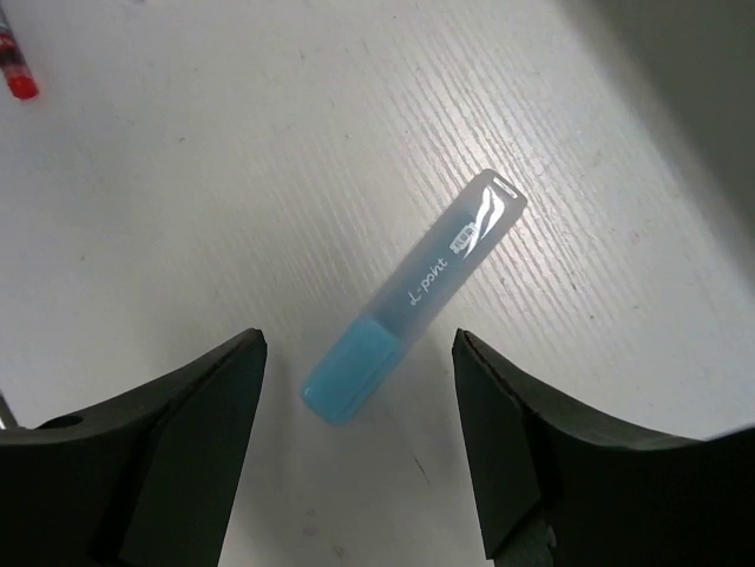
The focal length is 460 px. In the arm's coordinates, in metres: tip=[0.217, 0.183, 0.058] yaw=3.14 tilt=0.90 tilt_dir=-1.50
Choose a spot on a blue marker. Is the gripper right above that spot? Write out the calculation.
Blue marker: pixel (407, 301)
Going straight down, the gripper lands at: (368, 334)
Gap right in the picture ≈ 0.015 m
Gap up in the picture ≈ 0.013 m
Picture right, in the arm's axes = (cos(yaw), sin(yaw)) = (cos(3.14), sin(3.14)) = (-1.000, 0.002)
Picture up, in the arm's axes = (-sin(yaw), cos(yaw)) = (-0.002, -1.000)
Move = gap right × picture right + gap up × picture up = 0.015 × (-1.000, 0.002) + 0.013 × (-0.002, -1.000) = (-0.015, -0.013) m
Goal = tip + move = (0.217, 0.183) + (-0.015, -0.013) = (0.202, 0.170) m
Length of the move = √((-0.015)² + (-0.013)²) = 0.01985 m
Lined up (within 0.02 m)? 0.01985 < 0.02, so yes
